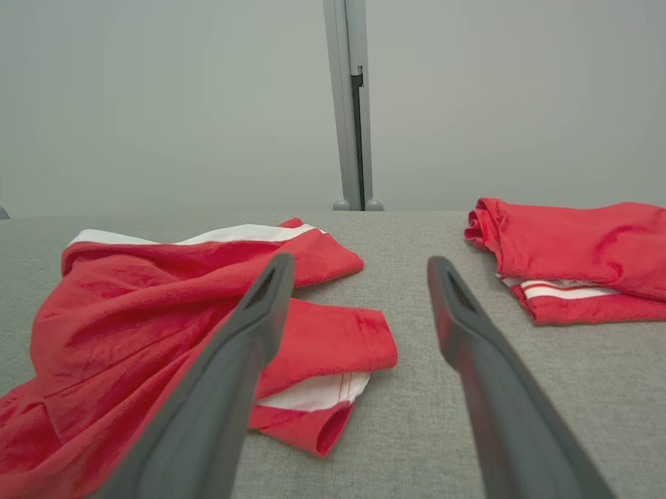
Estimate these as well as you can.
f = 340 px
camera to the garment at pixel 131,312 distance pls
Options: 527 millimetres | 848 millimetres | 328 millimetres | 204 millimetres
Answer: 204 millimetres
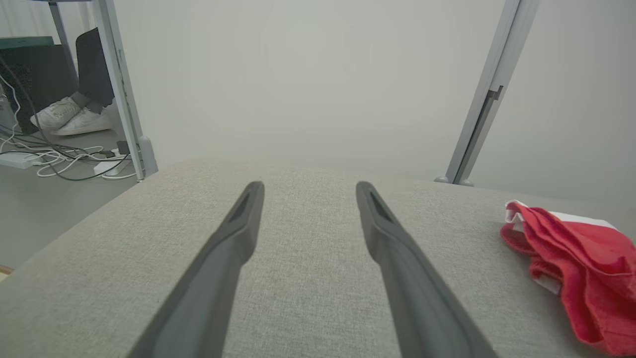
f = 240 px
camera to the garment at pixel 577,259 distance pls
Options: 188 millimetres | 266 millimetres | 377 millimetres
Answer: 188 millimetres
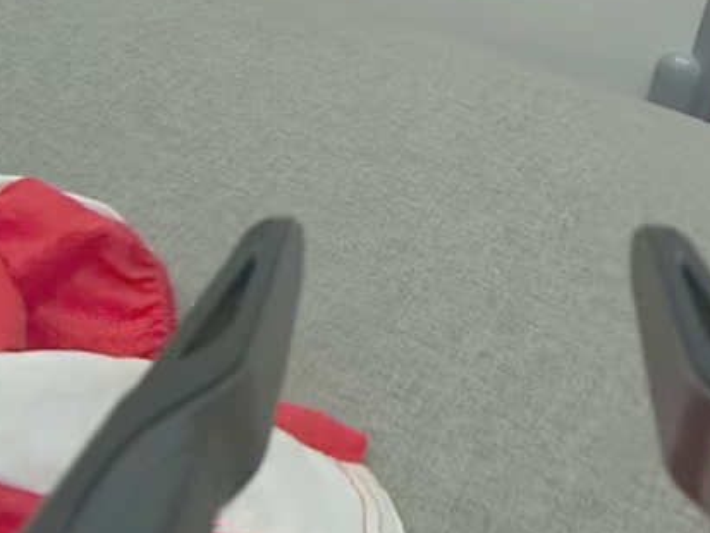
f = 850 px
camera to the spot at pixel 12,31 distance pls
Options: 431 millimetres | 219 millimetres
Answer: 431 millimetres
